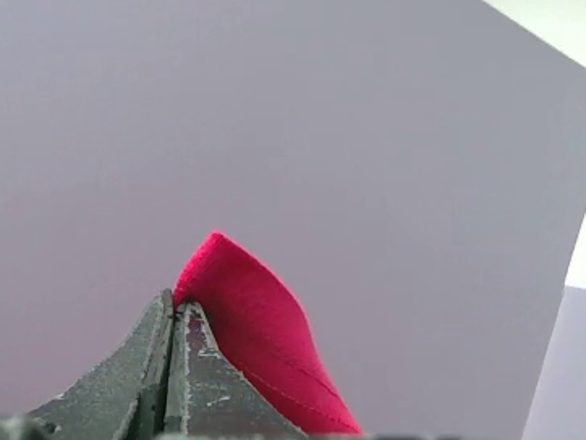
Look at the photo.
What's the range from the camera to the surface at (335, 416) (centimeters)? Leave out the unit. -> 14.9
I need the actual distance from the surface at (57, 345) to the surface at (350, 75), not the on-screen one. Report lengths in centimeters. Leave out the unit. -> 48.3
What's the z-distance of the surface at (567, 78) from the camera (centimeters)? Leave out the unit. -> 102.6
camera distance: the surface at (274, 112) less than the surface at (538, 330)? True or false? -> True
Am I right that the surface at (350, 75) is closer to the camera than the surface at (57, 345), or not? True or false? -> False
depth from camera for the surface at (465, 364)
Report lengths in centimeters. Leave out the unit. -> 97.7
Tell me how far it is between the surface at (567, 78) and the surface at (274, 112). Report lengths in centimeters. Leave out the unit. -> 51.3
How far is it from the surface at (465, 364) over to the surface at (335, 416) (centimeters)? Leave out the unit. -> 87.9
